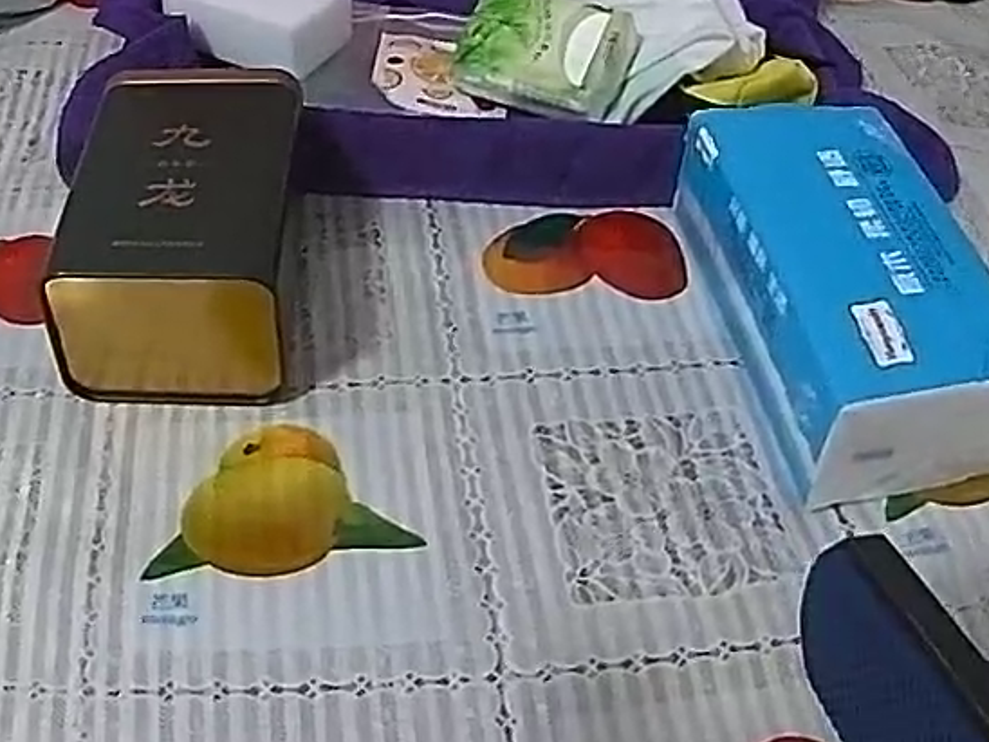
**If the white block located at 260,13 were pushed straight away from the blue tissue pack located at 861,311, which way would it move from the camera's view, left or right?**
left

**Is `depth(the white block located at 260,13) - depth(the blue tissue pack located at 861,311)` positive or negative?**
positive

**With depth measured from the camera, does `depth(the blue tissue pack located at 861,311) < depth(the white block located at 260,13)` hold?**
yes

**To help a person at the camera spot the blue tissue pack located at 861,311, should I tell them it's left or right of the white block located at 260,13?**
right

